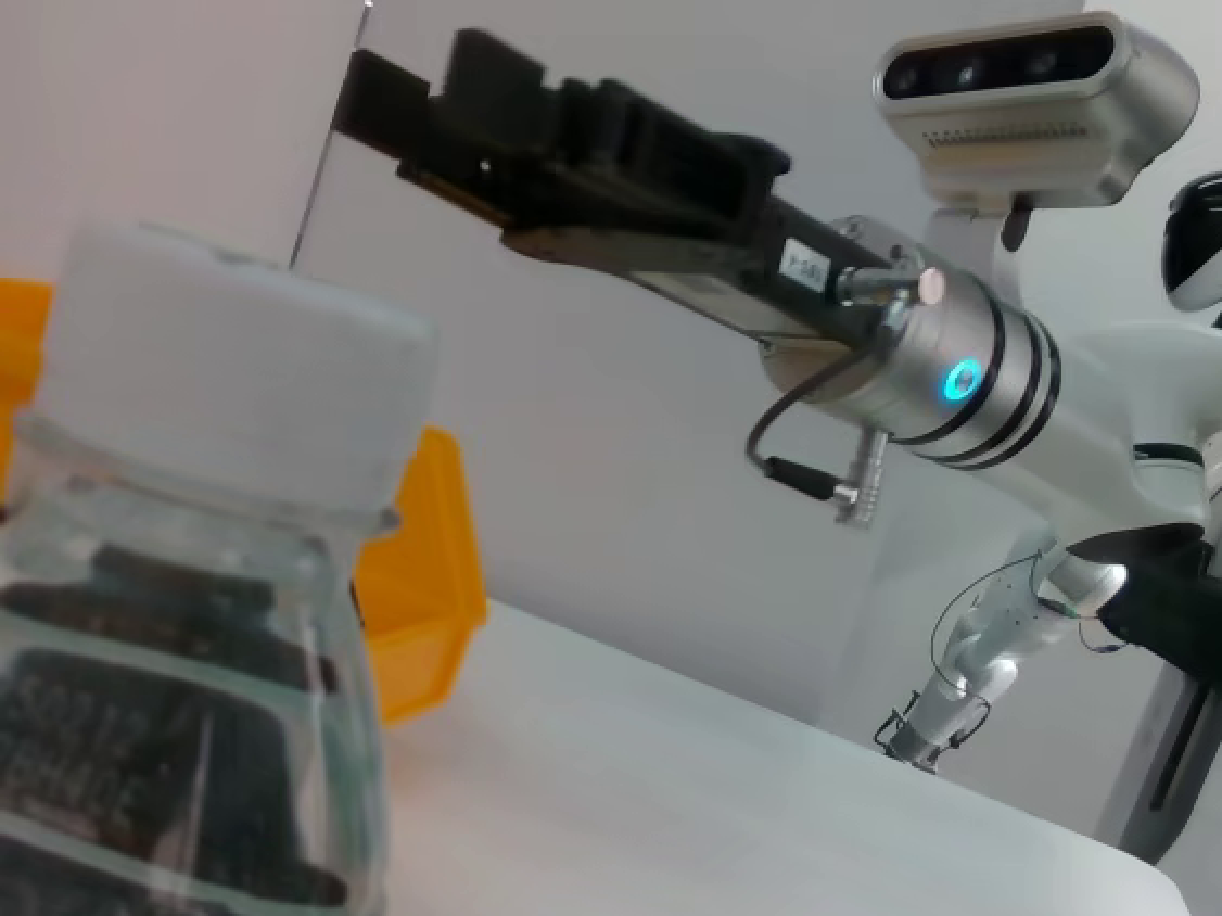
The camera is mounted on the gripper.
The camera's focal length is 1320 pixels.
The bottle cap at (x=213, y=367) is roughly 2 cm across.
